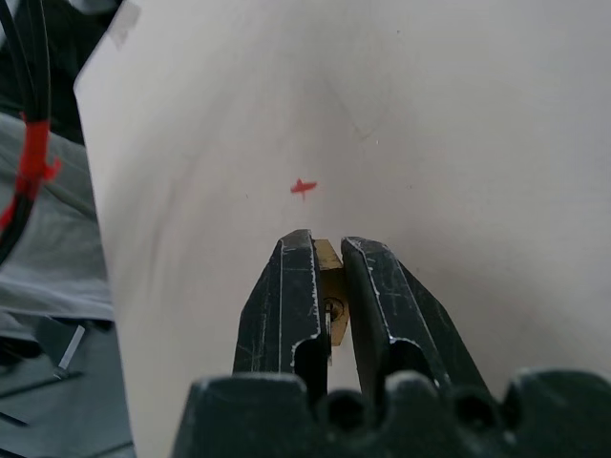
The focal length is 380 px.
the surface at (488,244) distance from viewpoint (centimetres) = 11.5
the surface at (502,247) z distance from camera (centimetres) = 11.3
farther one between the surface at (346,86) and the surface at (246,141) = surface at (246,141)
